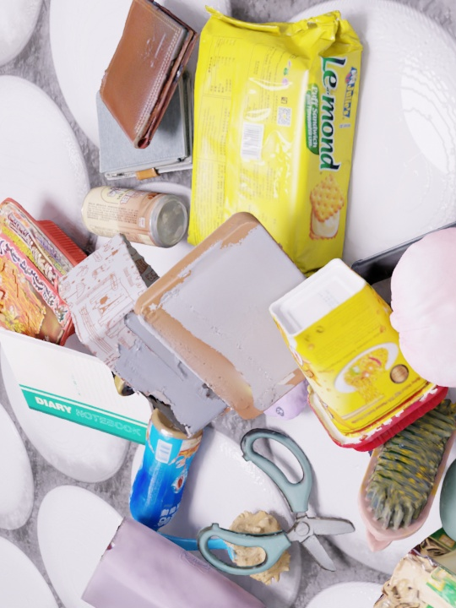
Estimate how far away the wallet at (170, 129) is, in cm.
82.3
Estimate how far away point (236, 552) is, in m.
0.913
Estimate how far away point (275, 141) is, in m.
0.681
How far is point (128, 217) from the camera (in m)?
0.825
